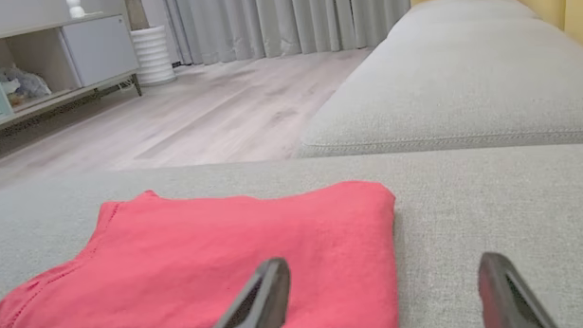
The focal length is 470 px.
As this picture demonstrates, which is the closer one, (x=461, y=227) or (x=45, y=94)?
(x=461, y=227)

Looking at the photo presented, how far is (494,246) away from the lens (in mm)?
269

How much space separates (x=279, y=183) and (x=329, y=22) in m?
3.603

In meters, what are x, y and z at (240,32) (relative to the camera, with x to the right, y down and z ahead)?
(-0.390, -1.045, 4.109)

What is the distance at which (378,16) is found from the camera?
3715 millimetres

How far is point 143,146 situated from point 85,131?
61.9cm

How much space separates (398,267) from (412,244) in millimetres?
27

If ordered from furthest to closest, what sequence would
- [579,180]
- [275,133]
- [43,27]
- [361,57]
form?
[361,57], [43,27], [275,133], [579,180]

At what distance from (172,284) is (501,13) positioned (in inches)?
65.35

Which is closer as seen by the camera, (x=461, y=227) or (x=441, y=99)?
(x=461, y=227)

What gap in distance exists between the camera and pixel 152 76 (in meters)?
3.571

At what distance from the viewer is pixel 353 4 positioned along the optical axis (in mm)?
3741

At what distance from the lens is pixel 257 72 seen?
3465 millimetres

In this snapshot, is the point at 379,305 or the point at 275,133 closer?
the point at 379,305

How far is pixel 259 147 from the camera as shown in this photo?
184.8cm

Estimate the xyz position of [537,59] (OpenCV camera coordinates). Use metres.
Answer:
(0.446, -0.195, 0.824)

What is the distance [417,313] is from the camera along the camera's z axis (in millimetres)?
231

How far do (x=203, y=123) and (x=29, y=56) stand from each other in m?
1.155

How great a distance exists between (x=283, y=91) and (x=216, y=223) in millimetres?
2459

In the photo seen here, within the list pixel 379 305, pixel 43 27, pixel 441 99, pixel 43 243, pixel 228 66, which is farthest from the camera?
pixel 228 66

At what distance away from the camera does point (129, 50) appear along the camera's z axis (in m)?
3.192

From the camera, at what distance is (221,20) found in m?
4.117

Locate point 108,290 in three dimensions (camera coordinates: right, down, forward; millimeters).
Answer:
(-96, 68, 260)
